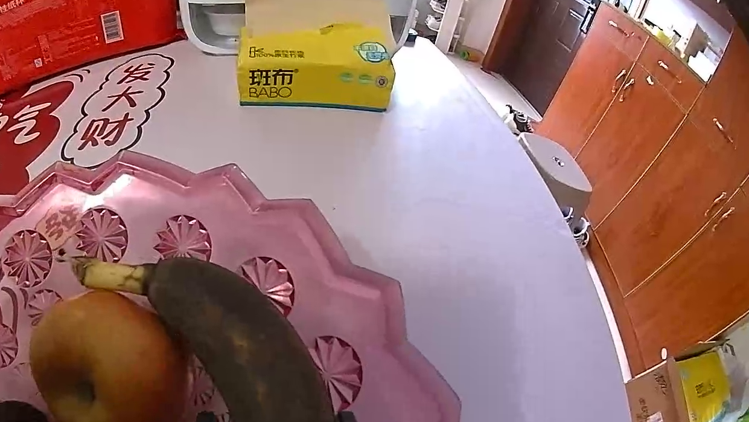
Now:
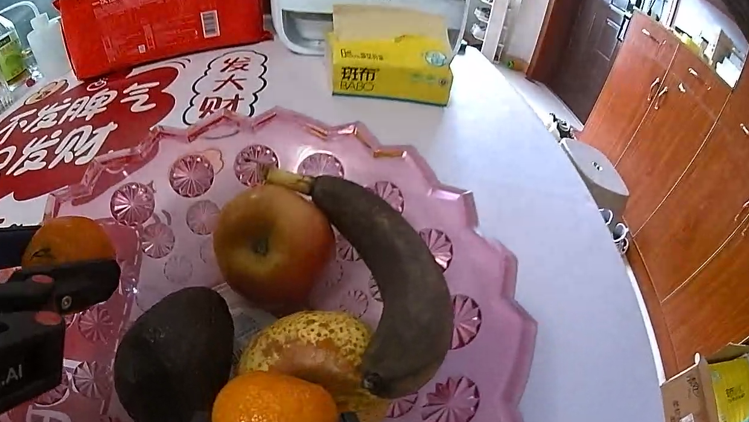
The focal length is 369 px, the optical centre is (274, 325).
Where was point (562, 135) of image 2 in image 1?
[519, 128]
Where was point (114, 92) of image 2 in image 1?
[5, 118]
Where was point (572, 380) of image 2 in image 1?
out of view
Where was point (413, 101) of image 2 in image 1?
[342, 107]
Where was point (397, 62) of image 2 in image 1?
[322, 59]
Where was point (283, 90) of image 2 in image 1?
[181, 103]
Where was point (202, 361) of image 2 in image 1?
out of view
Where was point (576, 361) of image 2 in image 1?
out of view
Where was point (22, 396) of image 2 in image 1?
on the gripper
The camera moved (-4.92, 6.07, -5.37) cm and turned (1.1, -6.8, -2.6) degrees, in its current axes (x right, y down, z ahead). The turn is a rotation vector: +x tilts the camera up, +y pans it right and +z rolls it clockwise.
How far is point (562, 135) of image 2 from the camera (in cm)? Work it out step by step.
In image 1: (519, 128)
Lens distortion: too large to triangulate
Estimated depth ≈ 140.1 cm
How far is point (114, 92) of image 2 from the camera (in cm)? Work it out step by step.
In image 1: (5, 118)
Lens distortion: too large to triangulate
Estimated depth ≈ 37.6 cm
